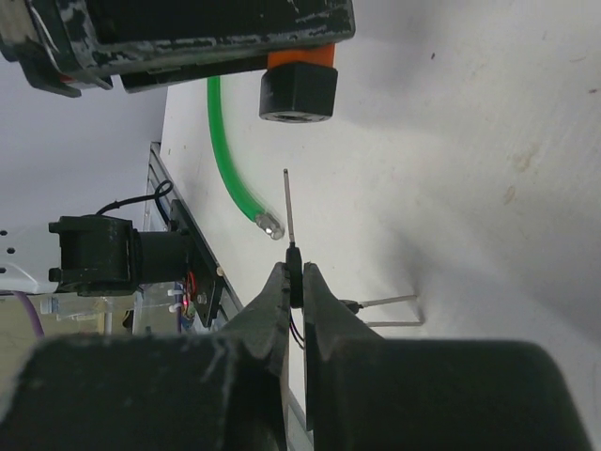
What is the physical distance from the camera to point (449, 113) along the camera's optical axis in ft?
0.510

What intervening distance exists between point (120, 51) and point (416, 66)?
134 millimetres

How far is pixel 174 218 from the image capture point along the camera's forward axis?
0.504 metres

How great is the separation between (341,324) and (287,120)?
93 mm

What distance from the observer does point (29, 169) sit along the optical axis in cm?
60.3

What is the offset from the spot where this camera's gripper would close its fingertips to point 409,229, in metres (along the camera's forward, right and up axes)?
(0.024, 0.053, 0.017)

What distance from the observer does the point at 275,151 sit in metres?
0.282

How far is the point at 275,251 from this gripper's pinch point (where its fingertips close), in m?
0.134

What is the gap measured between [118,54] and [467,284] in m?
0.143

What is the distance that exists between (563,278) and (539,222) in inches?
0.80

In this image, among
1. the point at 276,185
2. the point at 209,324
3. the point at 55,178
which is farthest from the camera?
the point at 55,178

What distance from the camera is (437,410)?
0.100ft

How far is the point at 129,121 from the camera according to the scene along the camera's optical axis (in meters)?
0.642

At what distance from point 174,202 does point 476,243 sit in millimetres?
435

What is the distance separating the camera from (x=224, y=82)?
1.207 ft

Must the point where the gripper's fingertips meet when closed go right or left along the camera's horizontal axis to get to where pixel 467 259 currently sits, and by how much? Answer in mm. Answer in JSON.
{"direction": "right", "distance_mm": 69}

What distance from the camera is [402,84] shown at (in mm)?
177

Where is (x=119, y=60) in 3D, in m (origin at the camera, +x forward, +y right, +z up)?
(0.083, -0.042, 0.039)

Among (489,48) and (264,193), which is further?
(264,193)

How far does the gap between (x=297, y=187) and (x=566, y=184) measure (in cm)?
16.5

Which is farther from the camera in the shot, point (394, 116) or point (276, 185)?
point (276, 185)

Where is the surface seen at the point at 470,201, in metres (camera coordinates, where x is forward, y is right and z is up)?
(0.148, 0.068, 0.011)

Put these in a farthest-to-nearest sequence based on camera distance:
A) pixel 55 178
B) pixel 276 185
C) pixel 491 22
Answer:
pixel 55 178 → pixel 276 185 → pixel 491 22

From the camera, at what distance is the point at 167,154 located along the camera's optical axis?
56.5 cm

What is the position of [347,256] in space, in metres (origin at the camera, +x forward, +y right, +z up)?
(0.211, 0.027, -0.016)

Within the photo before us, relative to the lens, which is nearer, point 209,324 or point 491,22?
point 491,22

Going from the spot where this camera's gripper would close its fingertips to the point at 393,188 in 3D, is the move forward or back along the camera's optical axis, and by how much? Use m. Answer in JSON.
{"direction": "forward", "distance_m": 0.033}
